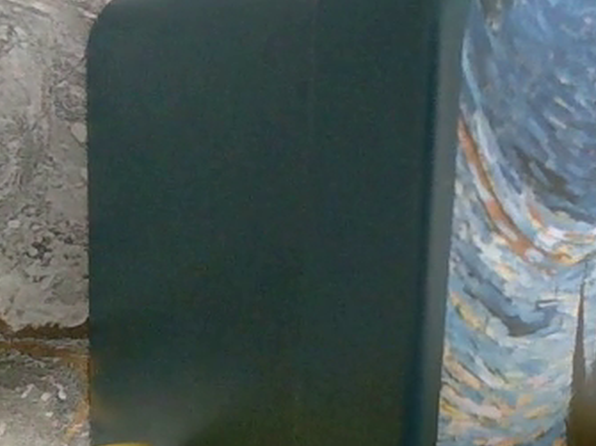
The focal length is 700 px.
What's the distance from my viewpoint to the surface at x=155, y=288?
From the lens, the surface at x=155, y=288 is about 9.6 cm away.
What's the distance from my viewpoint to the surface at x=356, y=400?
From the lens, the surface at x=356, y=400 is about 6.4 cm away.
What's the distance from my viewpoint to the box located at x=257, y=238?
From the lens, the box located at x=257, y=238 is about 7.7 cm away.
